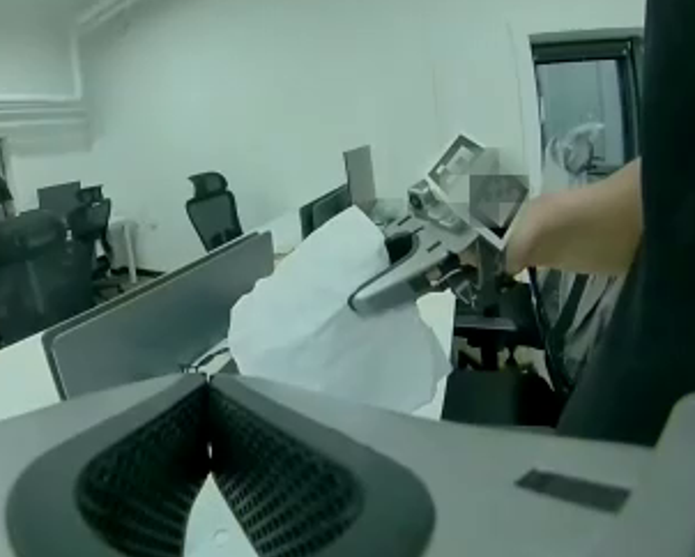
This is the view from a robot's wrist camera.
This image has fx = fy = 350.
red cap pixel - Not in this picture
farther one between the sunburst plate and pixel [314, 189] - Not in frame
paper in frame - True
pixel [261, 109] observed depth - 2.4 m
